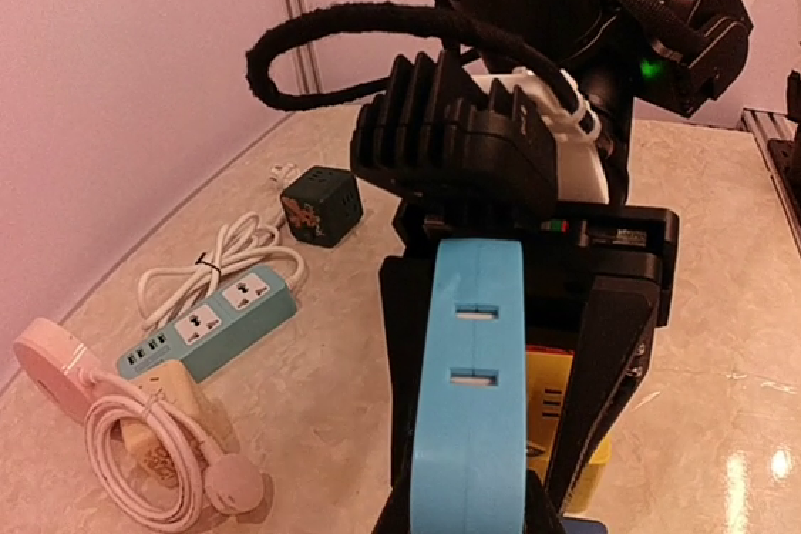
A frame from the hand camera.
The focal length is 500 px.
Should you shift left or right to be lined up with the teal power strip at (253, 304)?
Left
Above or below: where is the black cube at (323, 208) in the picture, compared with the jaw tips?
Above
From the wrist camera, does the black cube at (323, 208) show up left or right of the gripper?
Left
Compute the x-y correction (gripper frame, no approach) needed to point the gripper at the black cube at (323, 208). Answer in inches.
Left 4.8 in; down 3.2 in
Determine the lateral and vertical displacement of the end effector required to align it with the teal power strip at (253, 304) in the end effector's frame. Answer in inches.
Left 6.3 in; down 4.8 in
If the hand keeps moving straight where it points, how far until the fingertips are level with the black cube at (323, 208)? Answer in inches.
Approx. 14.1 in
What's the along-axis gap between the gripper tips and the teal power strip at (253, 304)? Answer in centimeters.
Approx. 25.7 cm
